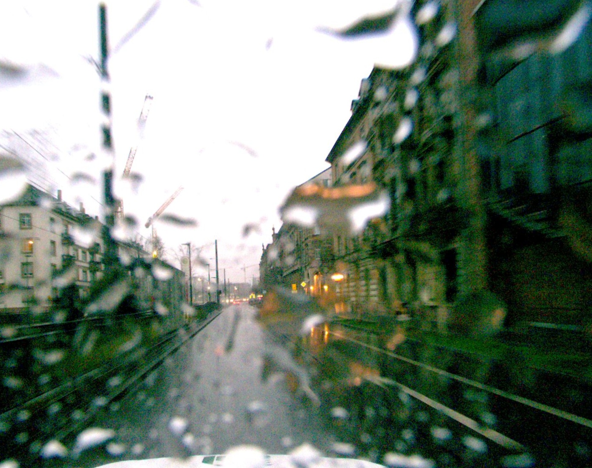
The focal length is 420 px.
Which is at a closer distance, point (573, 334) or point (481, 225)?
point (573, 334)

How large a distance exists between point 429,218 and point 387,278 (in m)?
15.2

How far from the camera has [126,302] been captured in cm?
1089

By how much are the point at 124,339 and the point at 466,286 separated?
15831 millimetres

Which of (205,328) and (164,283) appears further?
(205,328)

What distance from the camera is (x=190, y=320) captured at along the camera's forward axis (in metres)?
20.9

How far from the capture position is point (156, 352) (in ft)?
35.4

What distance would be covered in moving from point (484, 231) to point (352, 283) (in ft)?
67.7

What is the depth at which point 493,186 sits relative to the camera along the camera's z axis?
52.5 ft

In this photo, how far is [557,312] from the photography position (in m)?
16.1

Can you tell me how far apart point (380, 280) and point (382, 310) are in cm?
225

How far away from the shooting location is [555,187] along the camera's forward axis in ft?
53.6

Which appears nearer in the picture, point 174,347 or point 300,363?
point 174,347

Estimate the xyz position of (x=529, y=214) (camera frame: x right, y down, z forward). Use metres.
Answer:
(6.84, -0.45, 14.06)

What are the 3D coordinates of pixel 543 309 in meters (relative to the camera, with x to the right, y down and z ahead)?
(8.98, 2.86, 16.91)

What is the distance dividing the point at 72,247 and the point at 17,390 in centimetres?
6402

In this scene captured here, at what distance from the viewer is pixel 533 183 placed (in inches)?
668

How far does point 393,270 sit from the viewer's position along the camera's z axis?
27.7 m

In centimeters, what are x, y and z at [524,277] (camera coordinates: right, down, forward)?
(879, 184, 1802)

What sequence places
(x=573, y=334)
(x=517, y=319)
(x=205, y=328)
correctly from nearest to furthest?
1. (x=573, y=334)
2. (x=517, y=319)
3. (x=205, y=328)

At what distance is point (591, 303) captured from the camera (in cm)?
1478

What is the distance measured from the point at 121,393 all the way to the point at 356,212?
107 feet

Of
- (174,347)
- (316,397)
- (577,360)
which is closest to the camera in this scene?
(316,397)
